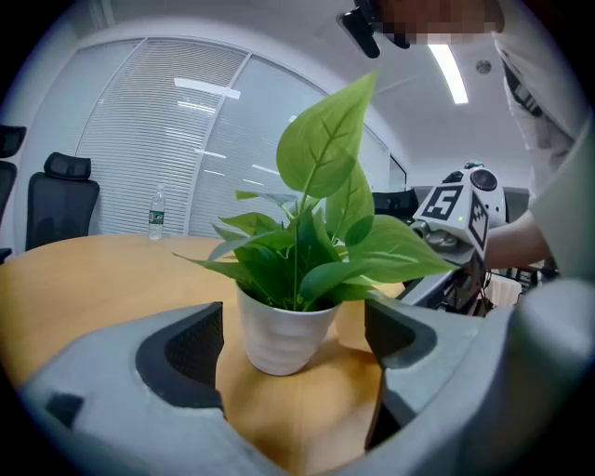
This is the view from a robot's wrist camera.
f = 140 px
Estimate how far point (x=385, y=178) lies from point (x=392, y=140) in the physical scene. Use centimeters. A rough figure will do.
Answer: ~93 cm
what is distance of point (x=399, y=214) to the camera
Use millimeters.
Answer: ~738 mm
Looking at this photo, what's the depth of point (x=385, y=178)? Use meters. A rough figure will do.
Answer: ~1.92 m
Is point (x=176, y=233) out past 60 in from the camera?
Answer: no
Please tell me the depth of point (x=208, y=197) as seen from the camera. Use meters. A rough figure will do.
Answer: ~0.82 m
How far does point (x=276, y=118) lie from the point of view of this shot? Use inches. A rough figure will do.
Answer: ~38 in
